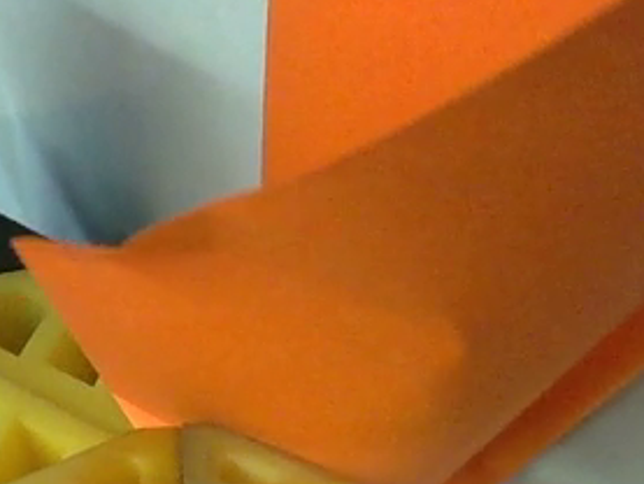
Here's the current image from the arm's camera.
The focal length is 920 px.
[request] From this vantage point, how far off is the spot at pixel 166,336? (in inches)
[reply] 3.8 inches.
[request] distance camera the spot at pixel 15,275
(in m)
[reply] 0.132 metres.
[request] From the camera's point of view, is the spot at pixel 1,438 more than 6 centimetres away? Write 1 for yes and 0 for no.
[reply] 1
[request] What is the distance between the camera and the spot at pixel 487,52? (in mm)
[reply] 85 millimetres.
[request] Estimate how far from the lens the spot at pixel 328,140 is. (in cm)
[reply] 10.9 centimetres.
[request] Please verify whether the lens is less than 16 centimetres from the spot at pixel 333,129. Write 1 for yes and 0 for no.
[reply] 1
